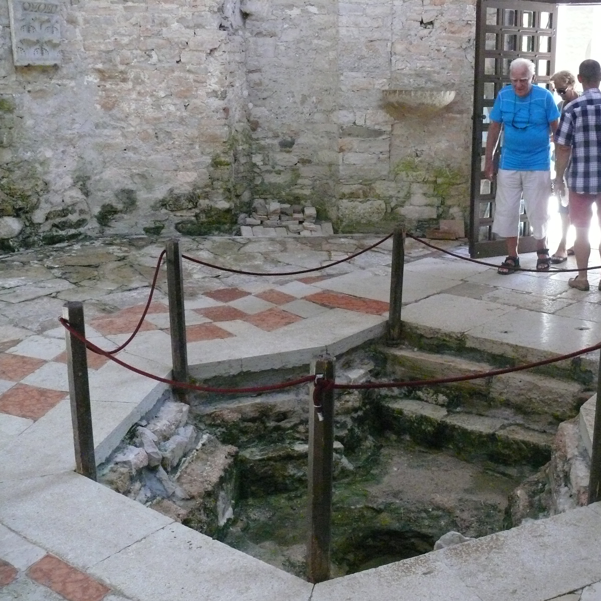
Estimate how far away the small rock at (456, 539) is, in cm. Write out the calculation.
Edges: (433, 550), (473, 538)
Real size ≈ 15.5 cm
Size in pixels = √((473 − 433)² + (550 − 538)²) = 42 px
Focal length ≈ 810 px
Distance from the camera = focal length × real size / size in pixels = 810 × 15.5 / 42 = 298.9 cm
